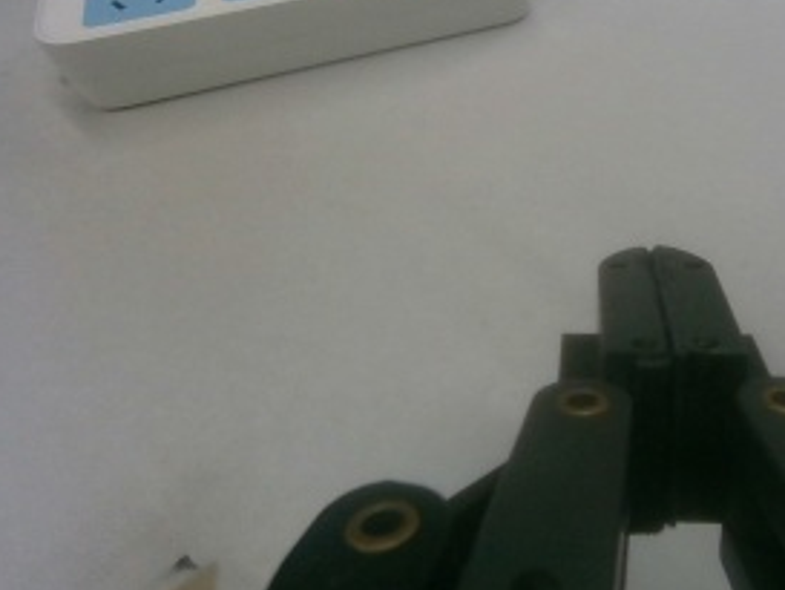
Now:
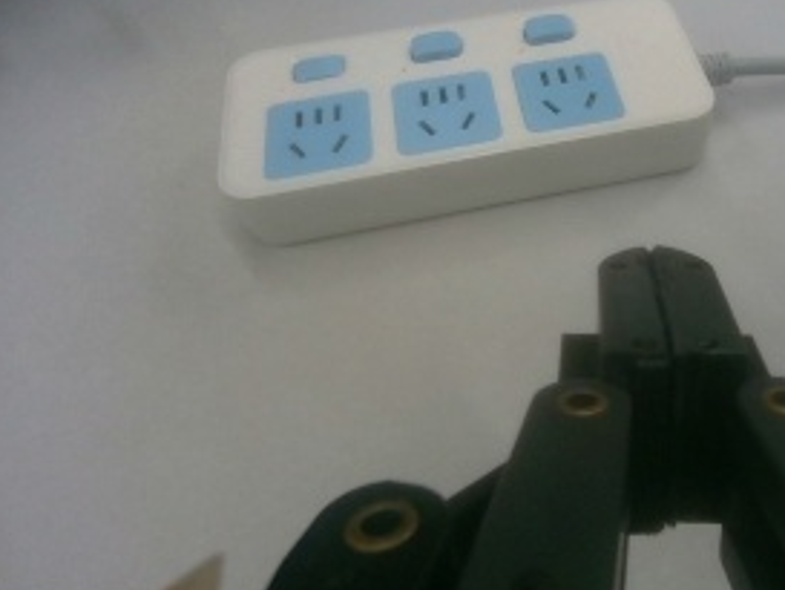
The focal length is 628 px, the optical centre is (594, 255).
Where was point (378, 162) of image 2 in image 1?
[201, 7]
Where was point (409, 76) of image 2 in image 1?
out of view
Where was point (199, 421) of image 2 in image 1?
[22, 254]
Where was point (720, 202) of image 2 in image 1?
[546, 44]
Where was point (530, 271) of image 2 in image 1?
[365, 108]
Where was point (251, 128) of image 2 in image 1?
out of view
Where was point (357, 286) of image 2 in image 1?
[193, 134]
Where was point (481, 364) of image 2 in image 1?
[317, 181]
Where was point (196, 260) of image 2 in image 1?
[22, 129]
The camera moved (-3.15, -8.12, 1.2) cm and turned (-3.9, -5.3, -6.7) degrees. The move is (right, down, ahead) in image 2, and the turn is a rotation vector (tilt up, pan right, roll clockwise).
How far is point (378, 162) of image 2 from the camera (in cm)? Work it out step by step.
Same point in image 1: (201, 7)
Lens distortion: small
With the camera's turn undone = (201, 7) rotated by (3.9, 5.3, 6.7) degrees = (300, -70)
Parallax in y = -70 - 162 = -232 px
Pixels from centre = -70 - 255 = -325 px
Depth = (focal length * move down - pixels from centre * move ahead) / parallax = (628 * (-8.12) - (-325) * 1.2) / (-232) = (-5099.36 - (-390)) / (-232) = -4709.36 / (-232) = 20.3 cm
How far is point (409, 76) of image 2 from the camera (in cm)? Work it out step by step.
Same point in image 1: out of view, so can't triangulate
Depth by eye ≈ 22.1 cm
